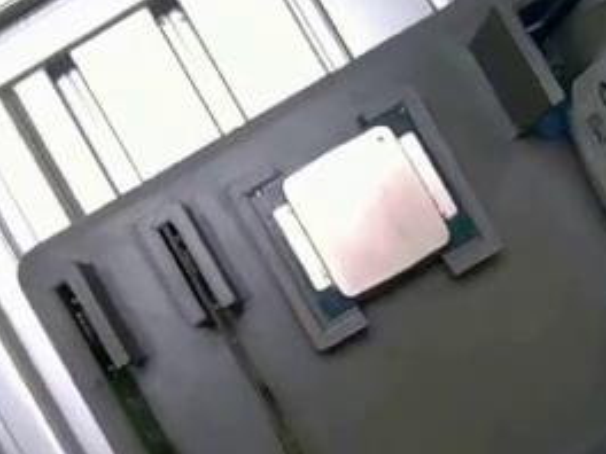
1. If I'm looking through this camera, how far away is the spot at 3,319?
29.1 cm
2. How far is the spot at 331,214 to the spot at 3,319?
11.3 cm
3. The spot at 26,388 and the spot at 191,177: distance?
8.7 cm
4. depth of the spot at 26,388
28.7 cm
5. The spot at 159,118 is how far from the spot at 354,356?
10.0 cm
